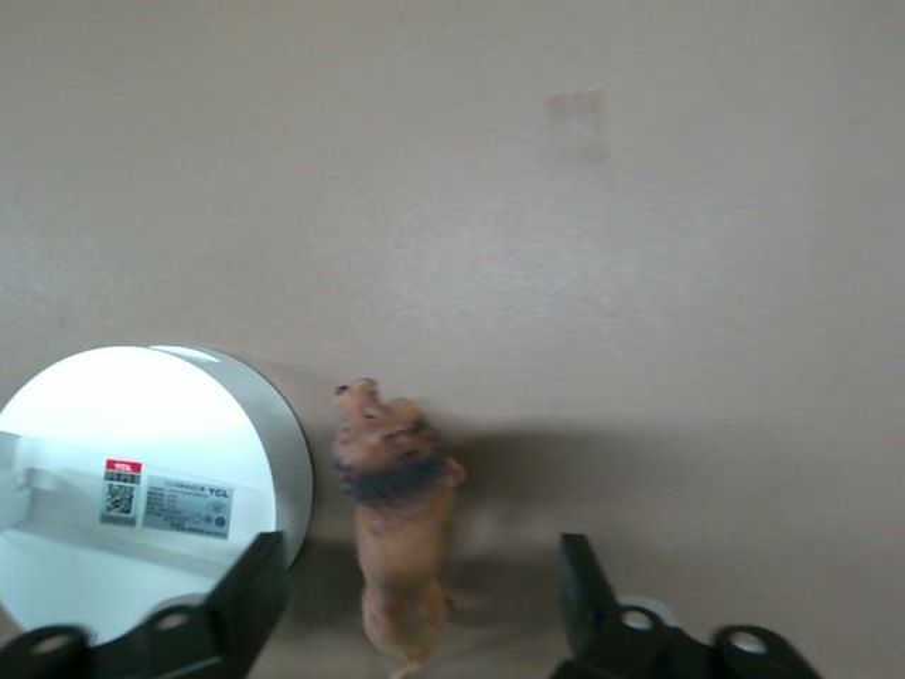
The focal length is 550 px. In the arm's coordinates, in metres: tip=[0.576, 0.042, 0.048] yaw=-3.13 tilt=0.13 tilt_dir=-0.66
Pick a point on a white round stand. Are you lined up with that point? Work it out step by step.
White round stand: at (143, 480)
Going straight down, the gripper lands at: (428, 540)
Gap right in the image ≈ -0.113 m
Gap up in the image ≈ 0.013 m
Image right, in the arm's axes = (cos(yaw), sin(yaw)) = (cos(-3.13), sin(-3.13)) = (-1.000, -0.012)
Image up, in the arm's axes = (-sin(yaw), cos(yaw)) = (0.012, -1.000)
Move = gap right · image right + gap up · image up = -0.113 · (-1.000, -0.012) + 0.013 · (0.012, -1.000) = (0.113, -0.012) m
Target = tip + move = (0.576, 0.042) + (0.113, -0.012) = (0.689, 0.030) m
Length of the move = √(0.113² + (-0.012)²) = 0.114 m
Lined up (within 0.02 m)? 0.114 ≥ 0.02, so no
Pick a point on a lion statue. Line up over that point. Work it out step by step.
Lion statue: at (399, 517)
Going straight down, the gripper lands at: (428, 540)
Gap right in the image ≈ -0.008 m
Gap up in the image ≈ 0.010 m
Image right, in the arm's axes = (cos(yaw), sin(yaw)) = (cos(-3.13), sin(-3.13)) = (-1.000, -0.012)
Image up, in the arm's axes = (-sin(yaw), cos(yaw)) = (0.012, -1.000)
Move = gap right · image right + gap up · image up = -0.008 · (-1.000, -0.012) + 0.010 · (0.012, -1.000) = (0.008, -0.010) m
Target = tip + move = (0.576, 0.042) + (0.008, -0.010) = (0.584, 0.032) m
Length of the move = √(0.008² + (-0.010)²) = 0.013 m
Lined up before the move (within 0.02 m)? 0.013 < 0.02, so yes
